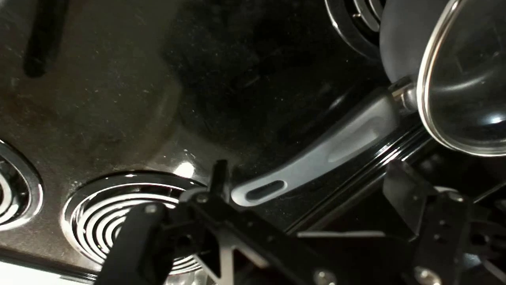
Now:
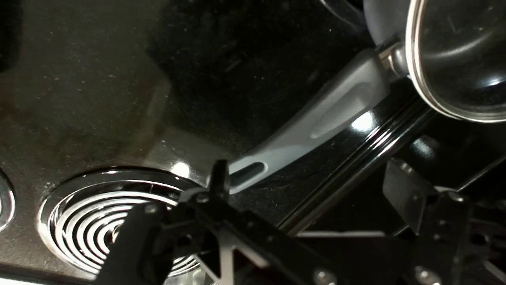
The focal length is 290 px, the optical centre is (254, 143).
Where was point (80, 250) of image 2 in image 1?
[98, 245]
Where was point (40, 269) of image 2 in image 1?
[57, 260]
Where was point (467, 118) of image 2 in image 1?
[468, 152]
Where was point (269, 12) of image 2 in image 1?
[293, 42]
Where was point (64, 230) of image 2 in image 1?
[85, 226]
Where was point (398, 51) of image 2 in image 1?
[410, 91]
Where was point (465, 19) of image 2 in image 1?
[471, 61]
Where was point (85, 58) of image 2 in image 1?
[124, 74]
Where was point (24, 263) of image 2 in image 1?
[44, 254]
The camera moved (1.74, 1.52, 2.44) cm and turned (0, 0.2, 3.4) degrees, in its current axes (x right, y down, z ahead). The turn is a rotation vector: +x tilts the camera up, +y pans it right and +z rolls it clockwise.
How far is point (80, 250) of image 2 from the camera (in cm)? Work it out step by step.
In image 1: (98, 245)
Lens distortion: small
With the camera's turn undone = (98, 245) rotated by (0, -0.2, -3.4) degrees = (103, 254)
Disparity in x = 103 − 80 = 23 px
Pixels from centre = 103 − 254 = -151 px
Depth = (focal length × move right − pixels from centre × move ahead) ÷ disparity = (290 × 1.74 − (-151) × 2.44) ÷ 23 = (504.6 − (-368.44)) ÷ 23 = 873.04 ÷ 23 = 38.0 cm
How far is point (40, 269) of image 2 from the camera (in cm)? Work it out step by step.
In image 1: (57, 260)
Lens distortion: small
With the camera's turn undone = (57, 260) rotated by (0, -0.2, -3.4) degrees = (63, 272)
Disparity in x = 63 − 40 = 23 px
Pixels from centre = 63 − 254 = -191 px
Depth = (focal length × move right − pixels from centre × move ahead) ÷ disparity = (290 × 1.74 − (-191) × 2.44) ÷ 23 = (504.6 − (-466.04)) ÷ 23 = 970.64 ÷ 23 = 42.2 cm
